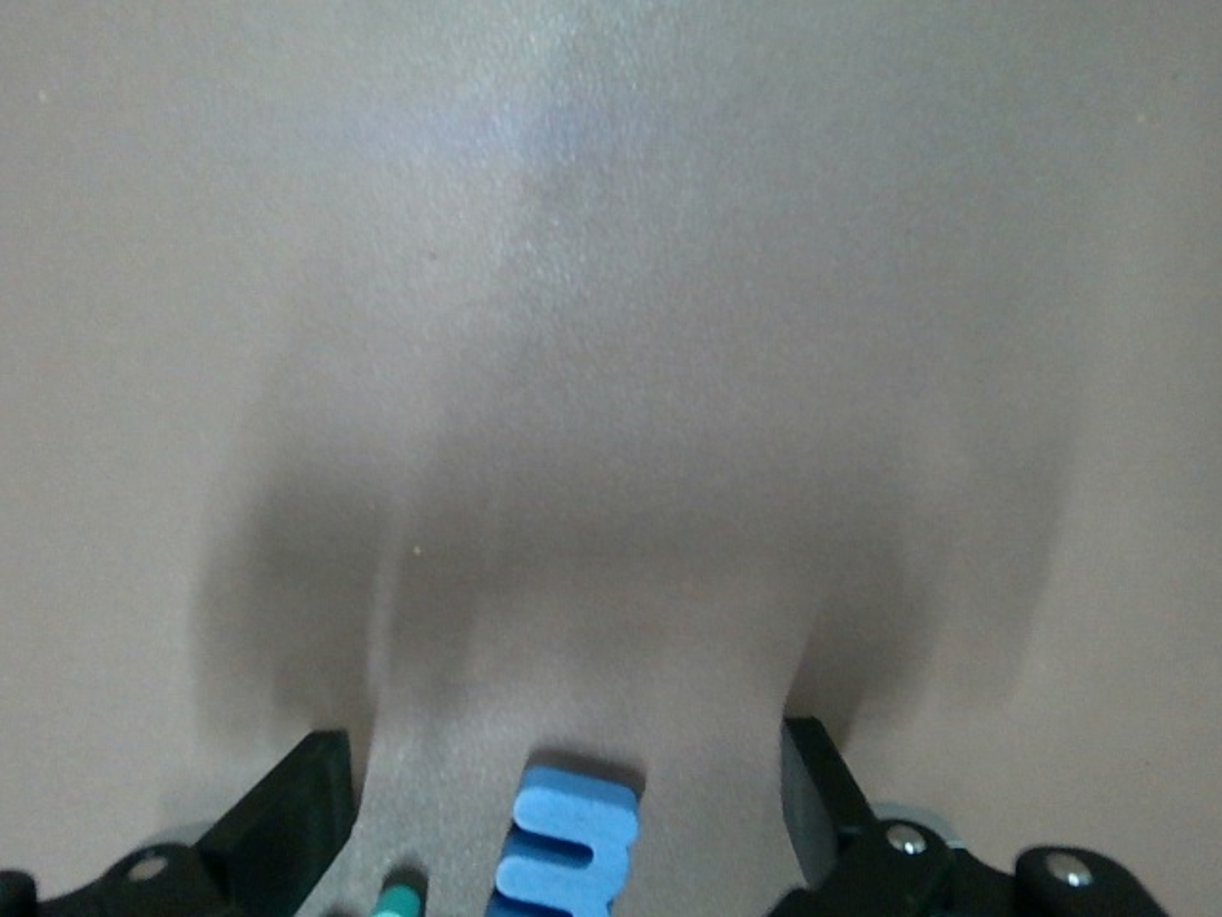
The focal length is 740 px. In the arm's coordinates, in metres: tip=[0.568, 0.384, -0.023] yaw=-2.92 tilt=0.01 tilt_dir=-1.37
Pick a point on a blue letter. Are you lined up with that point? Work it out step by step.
Blue letter: at (569, 845)
Spot straight below the gripper: (566, 730)
Gap right in the image ~ 0.002 m
Gap up in the image ~ -0.014 m
Image right, in the arm's axes = (cos(yaw), sin(yaw)) = (cos(-2.92), sin(-2.92)) = (-0.976, -0.220)
Image up, in the arm's axes = (-sin(yaw), cos(yaw)) = (0.220, -0.976)
Move = gap right * image right + gap up * image up = 0.002 * (-0.976, -0.220) + (-0.014) * (0.220, -0.976) = (-0.005, 0.013) m
Target = tip + move = (0.568, 0.384) + (-0.005, 0.013) = (0.563, 0.397) m
Distance to move = sqrt((-0.005)**2 + 0.013**2) = 0.014 m
Lined up (within 0.02 m)? 0.014 < 0.02, so yes
